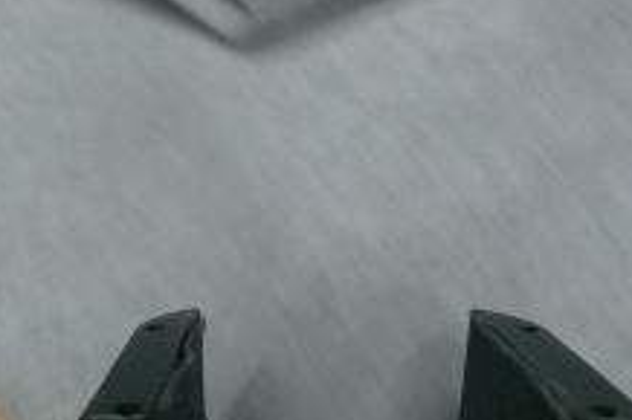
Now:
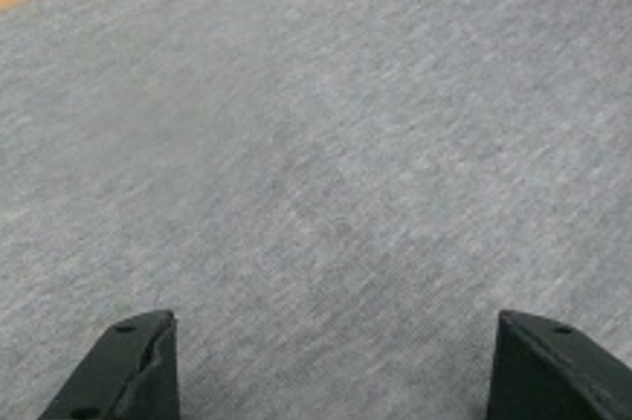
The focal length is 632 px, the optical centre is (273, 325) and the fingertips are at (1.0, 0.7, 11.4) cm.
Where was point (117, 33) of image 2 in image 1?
[33, 26]
